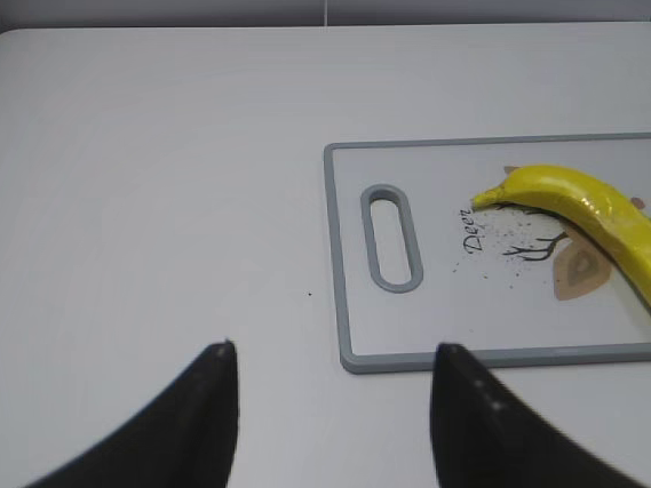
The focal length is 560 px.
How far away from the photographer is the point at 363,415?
0.361 meters

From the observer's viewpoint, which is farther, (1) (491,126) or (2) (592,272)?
(1) (491,126)

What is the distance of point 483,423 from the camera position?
8.7 centimetres

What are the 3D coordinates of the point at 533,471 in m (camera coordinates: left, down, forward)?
(-0.027, 0.029, 0.073)

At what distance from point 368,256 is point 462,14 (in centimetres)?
40.6

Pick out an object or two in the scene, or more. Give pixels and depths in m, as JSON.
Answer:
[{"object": "slot handle", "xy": [393, 237], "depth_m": 0.457}, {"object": "board", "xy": [344, 265], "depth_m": 0.436}]

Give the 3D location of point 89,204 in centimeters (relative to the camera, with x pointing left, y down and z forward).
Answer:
(20.3, -3.5, 48.6)

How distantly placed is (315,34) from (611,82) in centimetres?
32.9

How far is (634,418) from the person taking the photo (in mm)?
358

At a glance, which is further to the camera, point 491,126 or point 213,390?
point 491,126

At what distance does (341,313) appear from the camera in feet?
1.335

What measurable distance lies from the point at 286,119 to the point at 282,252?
171 millimetres

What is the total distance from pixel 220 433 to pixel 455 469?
4.3cm

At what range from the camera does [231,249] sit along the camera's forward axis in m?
0.452

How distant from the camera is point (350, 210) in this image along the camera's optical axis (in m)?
0.474

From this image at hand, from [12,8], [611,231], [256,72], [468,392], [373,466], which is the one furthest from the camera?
[12,8]

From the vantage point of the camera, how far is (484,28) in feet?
2.185

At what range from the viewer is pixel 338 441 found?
0.350 meters
